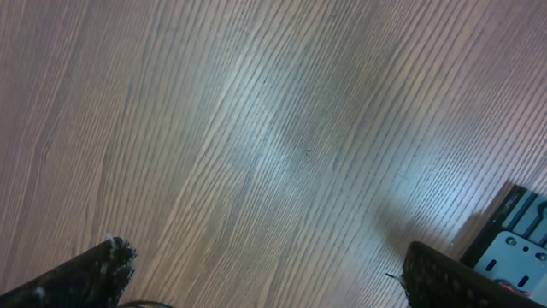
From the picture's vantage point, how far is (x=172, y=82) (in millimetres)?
359

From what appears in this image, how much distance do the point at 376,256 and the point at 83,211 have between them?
1.385 ft

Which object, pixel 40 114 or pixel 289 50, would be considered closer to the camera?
pixel 289 50

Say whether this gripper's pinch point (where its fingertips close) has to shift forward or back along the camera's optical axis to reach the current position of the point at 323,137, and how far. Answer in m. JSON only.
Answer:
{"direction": "forward", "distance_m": 0.253}

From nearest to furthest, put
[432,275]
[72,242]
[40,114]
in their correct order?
[432,275] < [40,114] < [72,242]

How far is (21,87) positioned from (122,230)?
245 millimetres

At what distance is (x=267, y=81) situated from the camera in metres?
0.344

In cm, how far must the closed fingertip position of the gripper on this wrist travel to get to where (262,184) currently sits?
27.2

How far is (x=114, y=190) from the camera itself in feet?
1.295

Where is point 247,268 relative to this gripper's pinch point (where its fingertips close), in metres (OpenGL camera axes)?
(-0.033, -0.128, -0.295)

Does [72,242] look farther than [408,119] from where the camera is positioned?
Yes

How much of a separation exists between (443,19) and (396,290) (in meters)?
0.342

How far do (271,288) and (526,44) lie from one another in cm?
42.9

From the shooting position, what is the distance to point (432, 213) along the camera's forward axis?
1.139 feet

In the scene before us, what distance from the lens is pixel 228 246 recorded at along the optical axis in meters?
0.388

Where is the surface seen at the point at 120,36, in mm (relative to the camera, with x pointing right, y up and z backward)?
(-194, 151, -356)

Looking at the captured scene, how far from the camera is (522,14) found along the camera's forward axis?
30.0 centimetres

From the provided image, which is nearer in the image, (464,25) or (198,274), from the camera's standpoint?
(464,25)

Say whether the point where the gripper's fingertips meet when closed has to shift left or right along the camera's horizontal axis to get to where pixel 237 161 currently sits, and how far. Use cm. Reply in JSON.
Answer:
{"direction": "left", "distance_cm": 4.4}

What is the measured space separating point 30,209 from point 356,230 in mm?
481

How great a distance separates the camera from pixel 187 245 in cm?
39.5

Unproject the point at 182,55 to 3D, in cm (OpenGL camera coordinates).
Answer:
(-11.2, 12.4, -35.1)

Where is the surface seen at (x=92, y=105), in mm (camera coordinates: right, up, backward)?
(-244, 64, -377)

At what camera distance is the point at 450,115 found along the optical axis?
326mm

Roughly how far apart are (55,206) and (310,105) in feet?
1.321

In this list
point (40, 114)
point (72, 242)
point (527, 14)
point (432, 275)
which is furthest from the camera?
point (72, 242)

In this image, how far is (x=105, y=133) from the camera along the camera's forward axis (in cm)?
38.2
